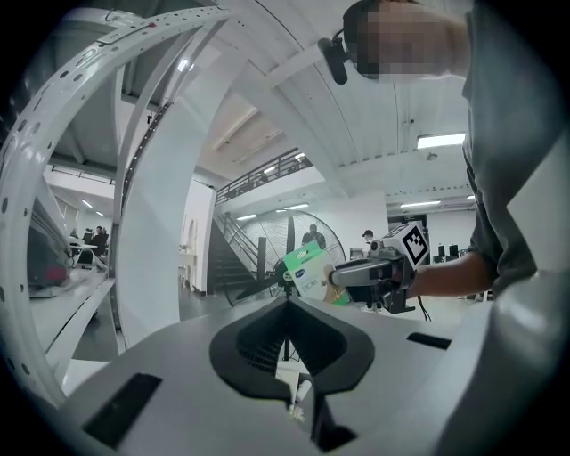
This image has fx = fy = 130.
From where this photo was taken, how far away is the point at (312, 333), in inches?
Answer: 2.9 in
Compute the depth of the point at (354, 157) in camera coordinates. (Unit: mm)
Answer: 2379 mm
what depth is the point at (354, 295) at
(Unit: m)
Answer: 0.224 m
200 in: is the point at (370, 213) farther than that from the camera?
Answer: No
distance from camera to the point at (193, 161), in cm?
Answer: 51.9 cm
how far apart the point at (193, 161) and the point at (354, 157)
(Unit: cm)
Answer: 287.3 cm
